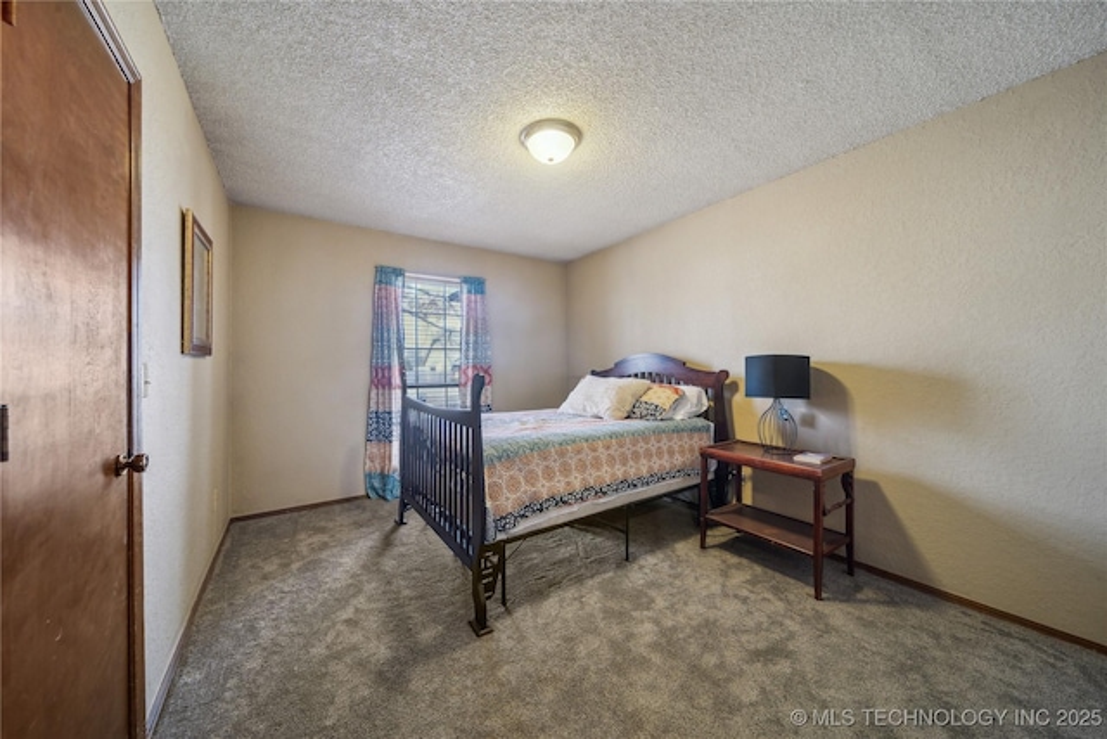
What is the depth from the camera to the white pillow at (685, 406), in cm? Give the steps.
Edges: (663, 420), (704, 390)
Actual size across the view: about 39.6 cm
Size in pixels = sqrt((704 - 663)^2 + (420 - 390)^2) = 51 px
Focal length: about 410 px
Depth = focal length * actual size / size in pixels = 410 * 39.6 / 51 = 318.4 cm
